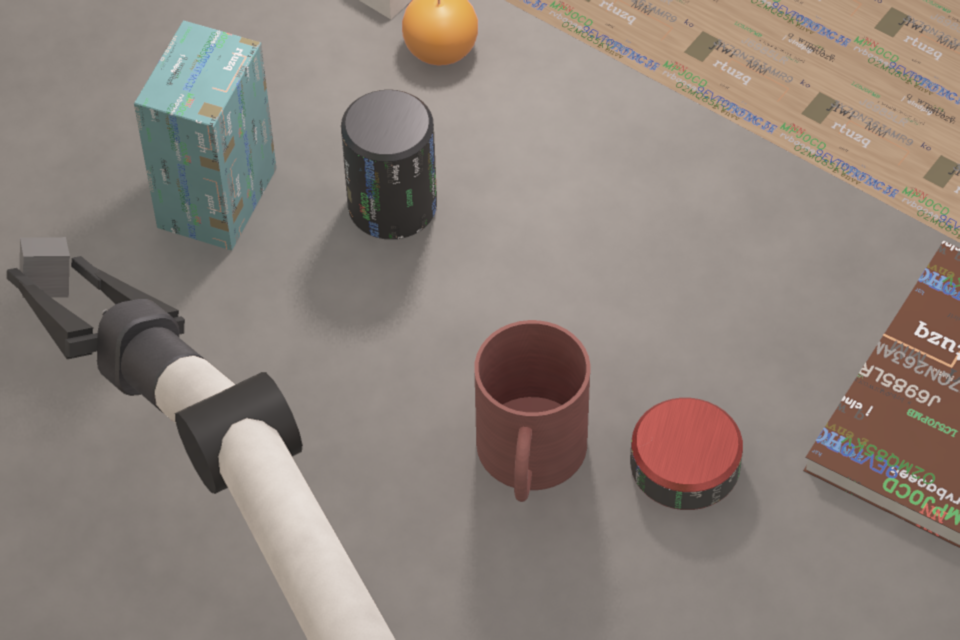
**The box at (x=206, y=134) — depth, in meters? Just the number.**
2.01

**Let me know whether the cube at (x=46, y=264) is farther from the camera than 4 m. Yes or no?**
No.

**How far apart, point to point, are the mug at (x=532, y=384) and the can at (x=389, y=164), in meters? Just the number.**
0.21

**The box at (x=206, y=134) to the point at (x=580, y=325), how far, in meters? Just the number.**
0.33

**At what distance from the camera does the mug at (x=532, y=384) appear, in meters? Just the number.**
2.02

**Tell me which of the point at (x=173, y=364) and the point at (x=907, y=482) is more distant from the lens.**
point at (x=907, y=482)

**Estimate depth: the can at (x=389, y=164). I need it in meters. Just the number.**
2.05

